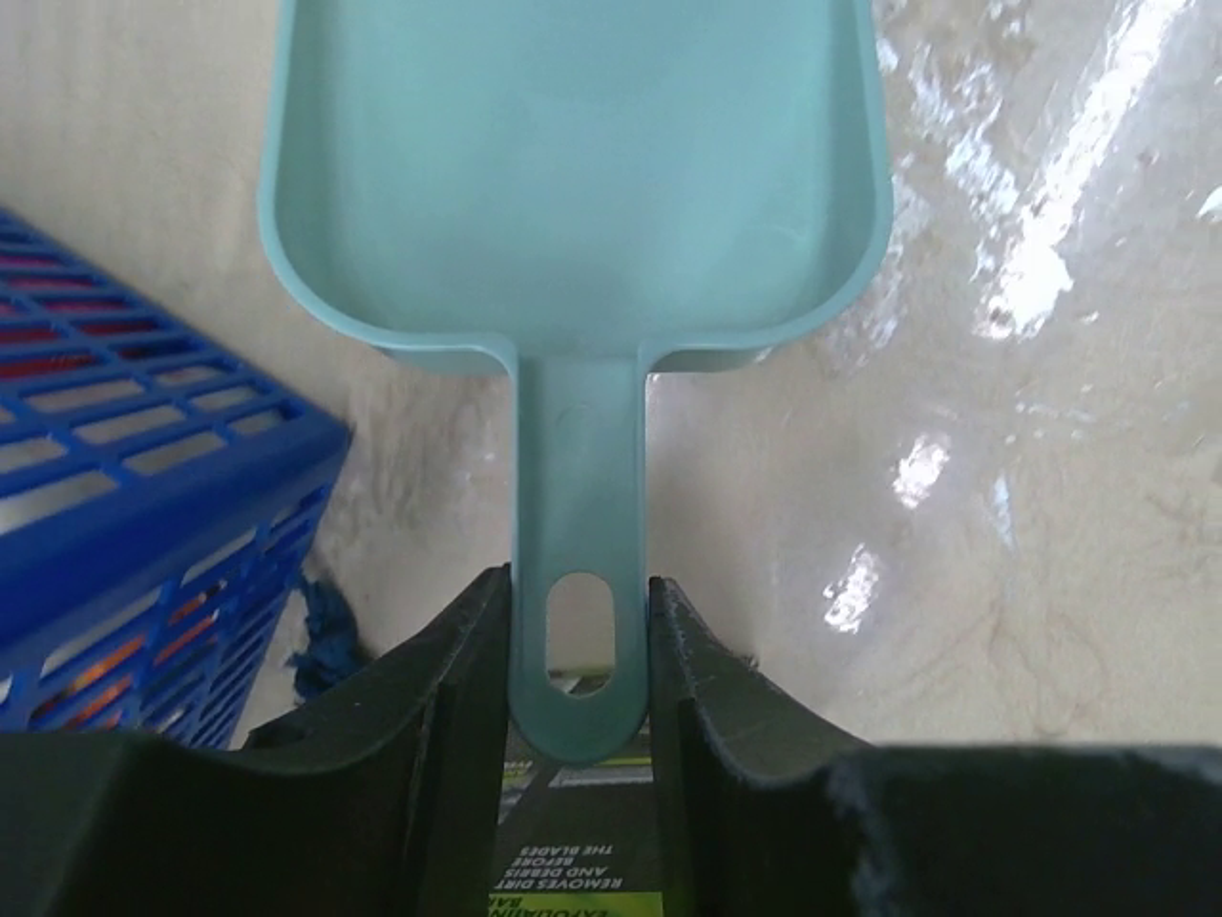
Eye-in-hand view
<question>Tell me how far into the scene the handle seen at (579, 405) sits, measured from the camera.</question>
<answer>approximately 14.3 centimeters</answer>
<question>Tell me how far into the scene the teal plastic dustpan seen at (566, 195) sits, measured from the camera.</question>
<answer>approximately 18.3 centimeters</answer>
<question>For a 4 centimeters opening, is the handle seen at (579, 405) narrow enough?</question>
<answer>yes</answer>
